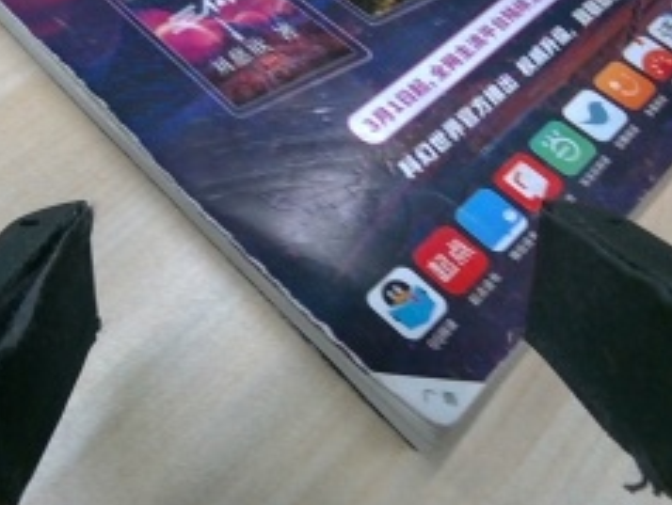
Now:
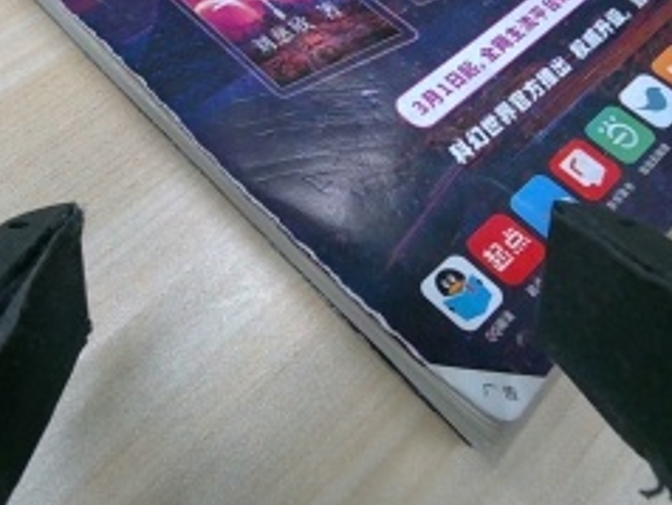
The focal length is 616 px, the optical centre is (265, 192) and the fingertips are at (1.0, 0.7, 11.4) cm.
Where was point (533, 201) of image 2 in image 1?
[477, 213]
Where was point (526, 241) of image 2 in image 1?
[470, 252]
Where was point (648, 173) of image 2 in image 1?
[588, 185]
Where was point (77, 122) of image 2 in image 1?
[42, 143]
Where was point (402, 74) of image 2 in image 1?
[355, 93]
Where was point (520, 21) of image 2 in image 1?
[470, 40]
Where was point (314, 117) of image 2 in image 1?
[269, 135]
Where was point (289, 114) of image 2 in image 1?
[245, 133]
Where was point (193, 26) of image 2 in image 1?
[153, 49]
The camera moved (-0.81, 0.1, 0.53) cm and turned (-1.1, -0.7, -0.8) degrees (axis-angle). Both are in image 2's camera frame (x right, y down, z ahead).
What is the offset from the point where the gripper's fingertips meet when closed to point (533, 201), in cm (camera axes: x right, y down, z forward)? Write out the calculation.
In image 1: (477, 213)
Lens distortion: small
Corrected for the turn = (477, 213) rotated by (1.1, 0.7, 0.8) degrees = (485, 204)
Parallax in x = 485 - 533 = -48 px
Pixels from centre = 485 - 265 = 220 px
Depth = (focal length · move right - pixels from centre · move ahead) / parallax = (616 · (-0.81) - 220 · 0.53) / (-48) = (-498.96 - 116.6) / (-48) = -615.56 / (-48) = 12.8 cm
Right of the camera = (x - centre x) · depth / focal length = (533 - 265) · 12.8 / 616 = 5.6 cm
Down from the camera = (y - centre y) · depth / focal length = (201 - 192) · 12.8 / 616 = 0.2 cm
From the fingertips = (right, down, depth) - fingertips = (5.6, 0.2, 12.8) - (1.0, 0.7, 11.4) = (4.6, -0.5, 1.4) cm
Would closing now pinch that exact spot? no
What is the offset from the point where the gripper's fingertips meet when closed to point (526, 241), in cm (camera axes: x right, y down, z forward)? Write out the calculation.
In image 1: (470, 252)
Lens distortion: small
Corrected for the turn = (470, 252) rotated by (1.1, 0.7, 0.8) degrees = (477, 243)
Parallax in x = 477 - 526 = -49 px
Pixels from centre = 477 - 265 = 212 px
Depth = (focal length · move right - pixels from centre · move ahead) / parallax = (616 · (-0.81) - 212 · 0.53) / (-49) = (-498.96 - 112.36) / (-49) = -611.32 / (-49) = 12.5 cm
Right of the camera = (x - centre x) · depth / focal length = (526 - 265) · 12.5 / 616 = 5.3 cm
Down from the camera = (y - centre y) · depth / focal length = (241 - 192) · 12.5 / 616 = 1.0 cm
From the fingertips = (right, down, depth) - fingertips = (5.3, 1.0, 12.5) - (1.0, 0.7, 11.4) = (4.3, 0.3, 1.1) cm
Would closing now pinch that exact spot? maybe
